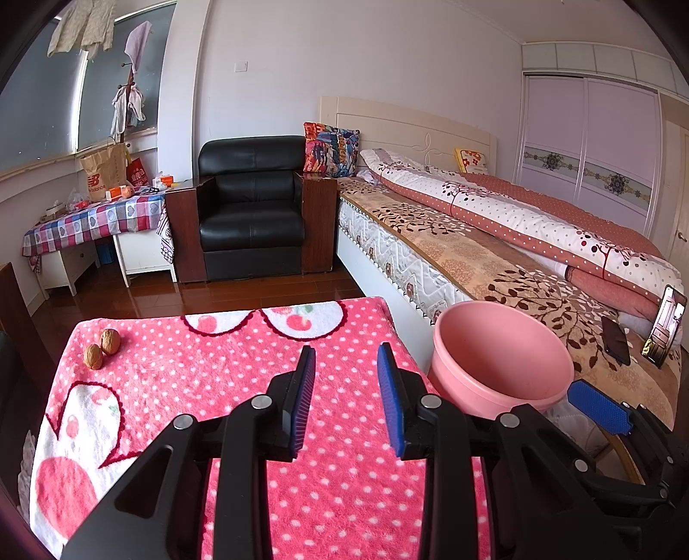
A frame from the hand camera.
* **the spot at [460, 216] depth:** 0.870 metres
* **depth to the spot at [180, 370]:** 0.264 metres
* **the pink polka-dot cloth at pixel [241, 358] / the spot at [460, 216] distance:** 0.853 metres
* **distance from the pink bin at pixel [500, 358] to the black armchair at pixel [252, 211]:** 1.325 metres
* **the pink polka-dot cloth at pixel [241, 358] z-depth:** 0.301 metres
